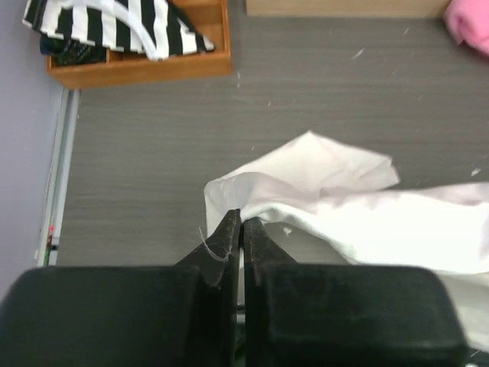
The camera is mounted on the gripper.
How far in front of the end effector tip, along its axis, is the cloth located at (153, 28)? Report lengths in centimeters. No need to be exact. Around 34 cm to go.
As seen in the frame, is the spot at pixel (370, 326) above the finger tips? No.
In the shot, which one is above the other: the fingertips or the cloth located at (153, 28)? The cloth located at (153, 28) appears above the fingertips in the shot.
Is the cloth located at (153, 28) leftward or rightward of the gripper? Left, judging by the image.
